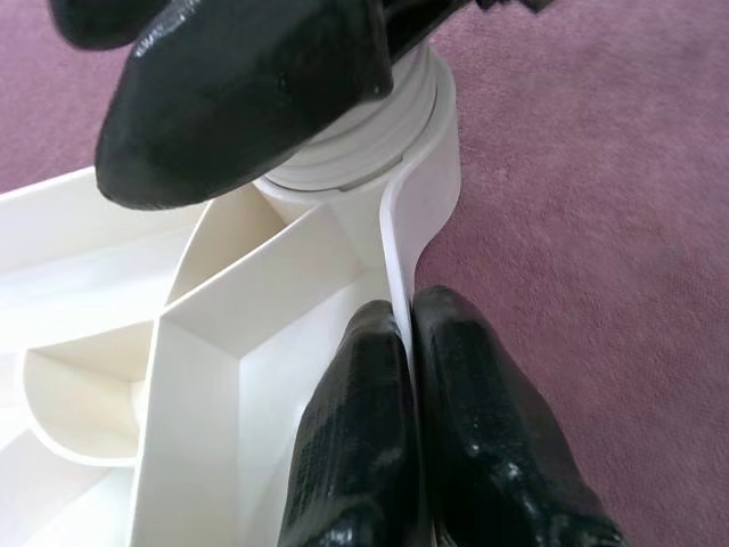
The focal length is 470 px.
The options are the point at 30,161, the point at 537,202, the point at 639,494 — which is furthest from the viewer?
the point at 30,161

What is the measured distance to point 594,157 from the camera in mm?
156

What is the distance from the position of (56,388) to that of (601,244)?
17.2 cm

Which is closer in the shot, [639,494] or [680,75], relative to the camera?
[639,494]

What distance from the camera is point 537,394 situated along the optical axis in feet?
0.212

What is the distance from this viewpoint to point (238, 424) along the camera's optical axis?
14.5 cm

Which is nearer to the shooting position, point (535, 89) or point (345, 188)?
point (345, 188)

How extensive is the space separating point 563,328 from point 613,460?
3.6cm

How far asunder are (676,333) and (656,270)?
0.019 metres

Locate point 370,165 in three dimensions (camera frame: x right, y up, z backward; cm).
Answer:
(0.0, 2.5, -11.1)

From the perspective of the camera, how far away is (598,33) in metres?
0.179

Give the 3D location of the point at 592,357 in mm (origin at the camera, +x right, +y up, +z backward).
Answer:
(61, -23, -127)

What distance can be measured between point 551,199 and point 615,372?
59mm

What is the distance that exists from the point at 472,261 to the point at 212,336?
85 millimetres

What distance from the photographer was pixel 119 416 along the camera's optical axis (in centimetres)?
15.0

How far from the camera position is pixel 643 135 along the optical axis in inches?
6.06

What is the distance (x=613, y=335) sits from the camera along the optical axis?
0.419 feet

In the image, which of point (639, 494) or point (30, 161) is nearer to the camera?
point (639, 494)

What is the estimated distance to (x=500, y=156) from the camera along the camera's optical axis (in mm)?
167

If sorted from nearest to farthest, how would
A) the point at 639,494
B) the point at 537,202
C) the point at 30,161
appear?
the point at 639,494, the point at 537,202, the point at 30,161

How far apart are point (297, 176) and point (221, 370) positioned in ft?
0.229

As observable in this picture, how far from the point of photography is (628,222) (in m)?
0.141

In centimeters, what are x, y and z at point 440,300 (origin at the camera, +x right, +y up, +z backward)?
(1.2, -0.5, -8.0)
